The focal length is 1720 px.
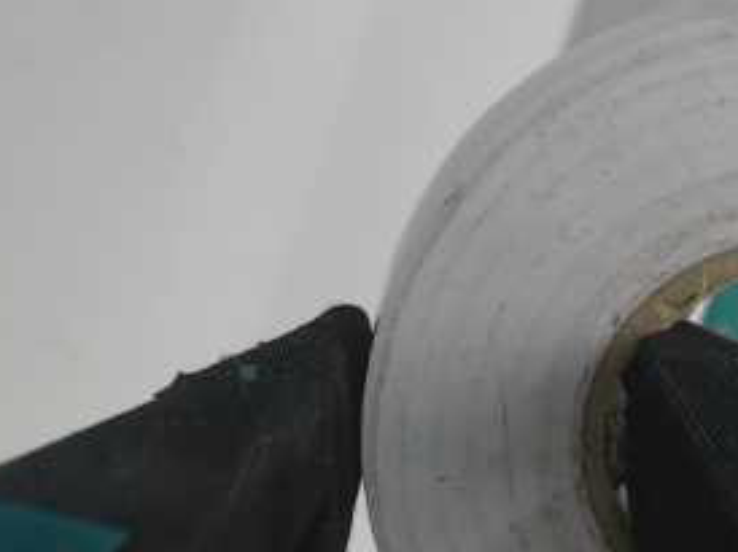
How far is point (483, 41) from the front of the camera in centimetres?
36.4

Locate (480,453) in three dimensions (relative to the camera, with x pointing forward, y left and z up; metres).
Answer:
(0.148, -0.010, -0.015)

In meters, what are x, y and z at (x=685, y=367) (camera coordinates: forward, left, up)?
(0.130, -0.024, -0.007)

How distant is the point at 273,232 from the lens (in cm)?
36.6

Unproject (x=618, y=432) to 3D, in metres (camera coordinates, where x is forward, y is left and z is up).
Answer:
(0.147, -0.022, -0.014)

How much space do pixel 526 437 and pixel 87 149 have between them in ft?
0.760

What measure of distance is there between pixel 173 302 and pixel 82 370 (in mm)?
24

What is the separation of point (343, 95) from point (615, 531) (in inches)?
8.84

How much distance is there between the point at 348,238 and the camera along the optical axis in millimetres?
367

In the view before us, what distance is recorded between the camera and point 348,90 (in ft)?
1.193

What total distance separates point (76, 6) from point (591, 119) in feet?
0.777

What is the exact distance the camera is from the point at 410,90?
364 millimetres

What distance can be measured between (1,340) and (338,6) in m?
0.101

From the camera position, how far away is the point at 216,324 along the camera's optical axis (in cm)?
36.8

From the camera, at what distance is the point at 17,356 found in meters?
0.369

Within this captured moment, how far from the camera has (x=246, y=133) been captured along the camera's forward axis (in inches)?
14.33

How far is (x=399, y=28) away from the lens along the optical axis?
1.190 ft

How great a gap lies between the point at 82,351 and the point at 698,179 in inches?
9.59
